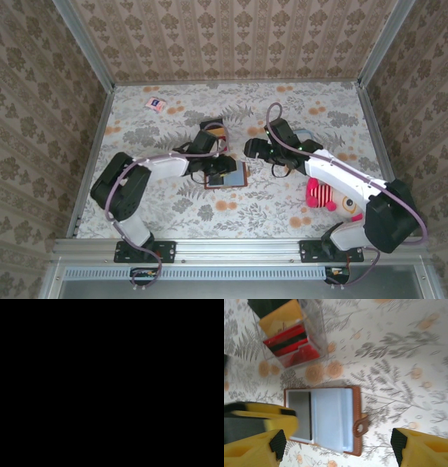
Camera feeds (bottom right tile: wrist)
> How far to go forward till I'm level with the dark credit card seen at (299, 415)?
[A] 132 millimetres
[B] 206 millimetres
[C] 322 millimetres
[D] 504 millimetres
[A] 132 millimetres
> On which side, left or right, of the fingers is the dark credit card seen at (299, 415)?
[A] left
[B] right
[A] left
